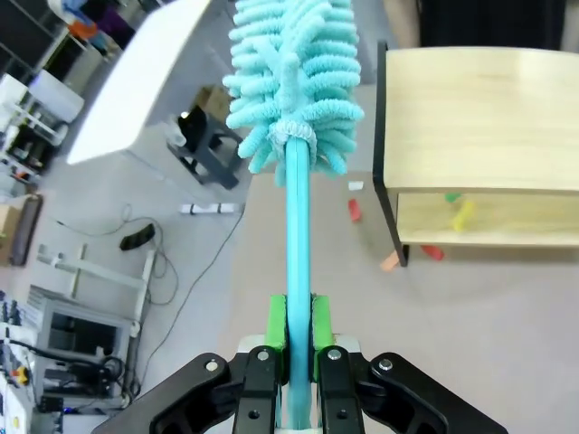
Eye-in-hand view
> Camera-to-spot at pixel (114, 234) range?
2.4 m
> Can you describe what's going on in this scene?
A black gripper with coloured tips is holding a light blue duster with a fluffy head. Below it is a pale floor with a light wooden shelf unit on the right and a few small colourful items near it. The left side looks like a cluttered workspace, with a white table, cables and assorted equipment.
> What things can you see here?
I can see a fluffy duster, a robot gripper, a wooden shelf unit, a white table, cables on the floor, a few small colourful items and assorted equipment.
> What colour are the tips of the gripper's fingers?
The tips of the gripper's fingers are bright green.
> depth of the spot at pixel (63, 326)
1.7 m
